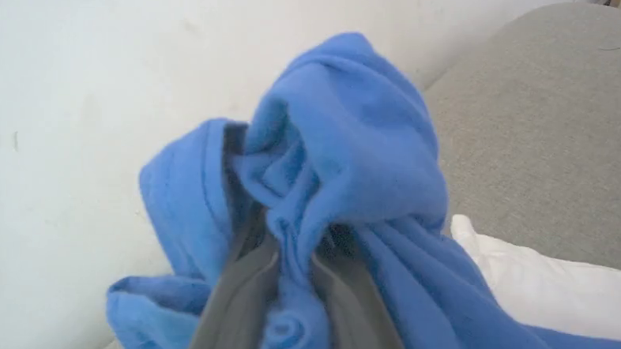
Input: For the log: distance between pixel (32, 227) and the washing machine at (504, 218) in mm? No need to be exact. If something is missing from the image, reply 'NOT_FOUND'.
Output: NOT_FOUND
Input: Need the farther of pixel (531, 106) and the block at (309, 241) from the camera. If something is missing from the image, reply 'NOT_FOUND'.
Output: NOT_FOUND
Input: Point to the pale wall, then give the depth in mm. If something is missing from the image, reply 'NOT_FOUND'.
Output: (3, 27), 222 millimeters
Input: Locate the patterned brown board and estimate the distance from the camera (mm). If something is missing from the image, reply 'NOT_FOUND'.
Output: NOT_FOUND
